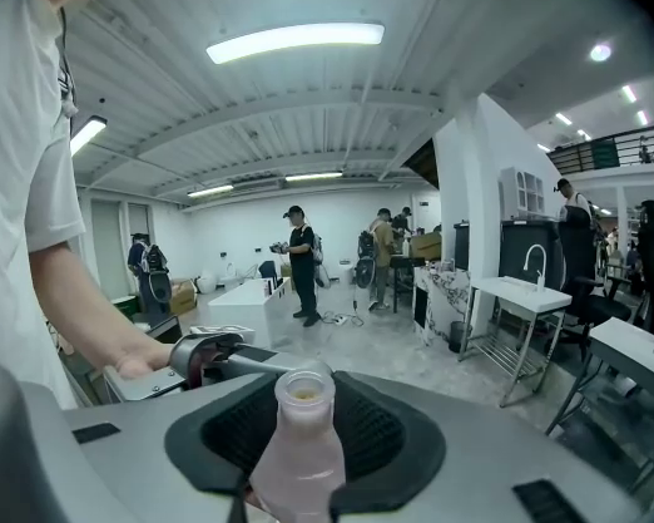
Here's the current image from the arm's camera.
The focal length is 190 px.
Point <462, 394> is how far from the camera, in meters? Just the number.
=> 1.13
Work out how far point <256, 122> is from the camera's viewpoint. Answer in meters. Just the number.
=> 2.33
Point <409, 200> or point <444, 196>, farther from camera?
=> point <409, 200>
What is the distance between the camera and point <447, 267>, in meters? Just the number.
=> 2.01
Measure point <168, 129> to point <462, 394>, straight line. Answer in meters. Just the number.
=> 4.33
Could you work out the distance between point <409, 200> and point <447, 267>, in meters? Just the number.
=> 3.83
